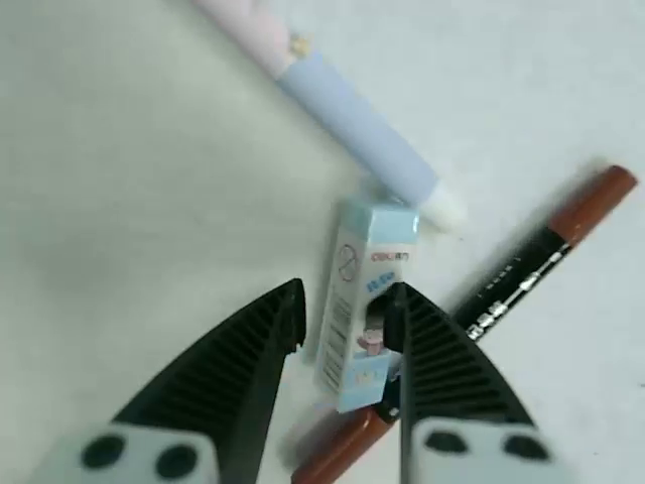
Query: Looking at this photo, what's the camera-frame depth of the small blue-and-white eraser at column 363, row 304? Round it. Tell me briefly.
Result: The depth is 14 cm.
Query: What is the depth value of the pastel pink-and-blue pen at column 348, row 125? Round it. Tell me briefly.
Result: 13 cm, roughly.
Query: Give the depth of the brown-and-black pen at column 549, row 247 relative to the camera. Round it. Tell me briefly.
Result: It's roughly 15 cm from the lens.
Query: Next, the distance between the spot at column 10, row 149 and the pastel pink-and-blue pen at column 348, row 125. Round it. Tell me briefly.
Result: Just about 10 cm.
